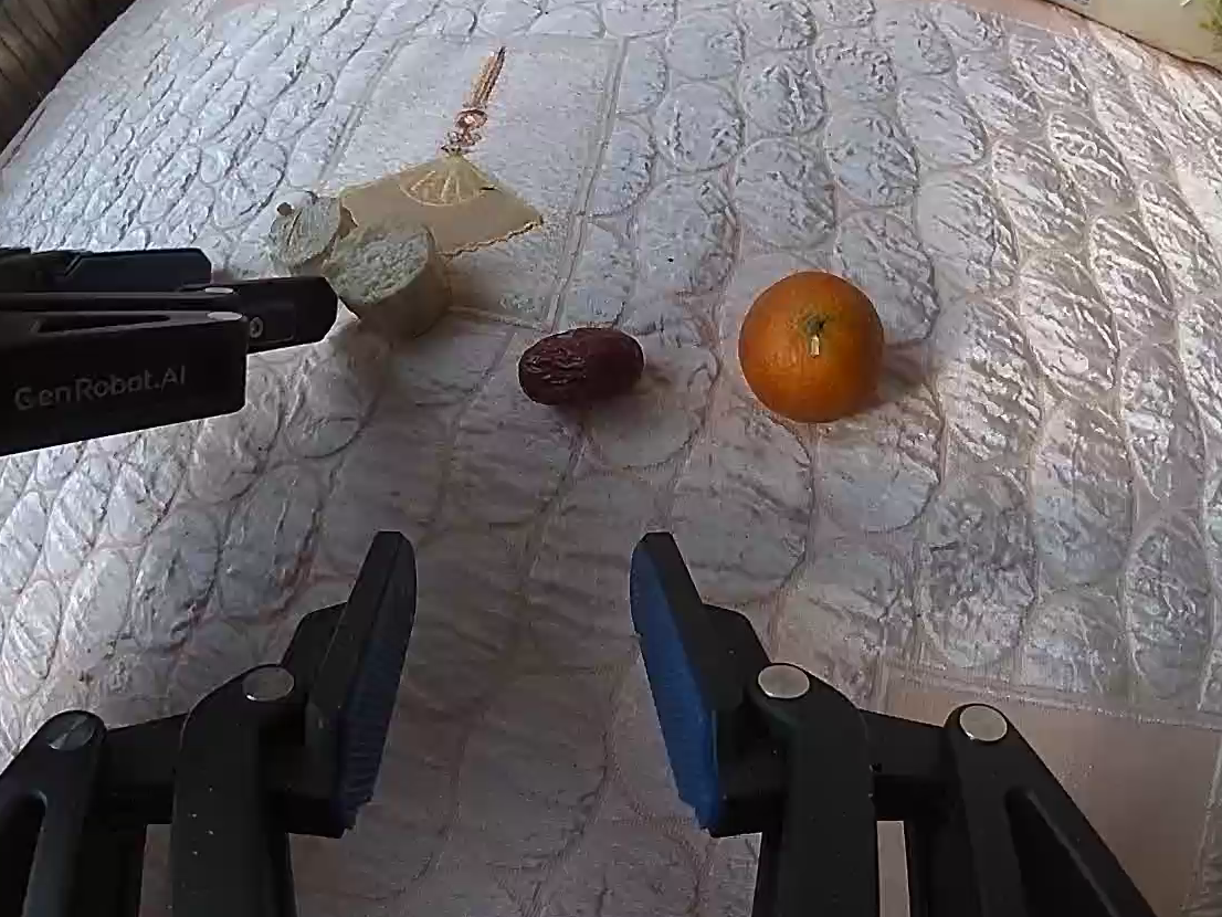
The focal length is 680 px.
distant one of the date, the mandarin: The date
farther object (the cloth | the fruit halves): The fruit halves
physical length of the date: 3.0 cm
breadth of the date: 1.8 cm
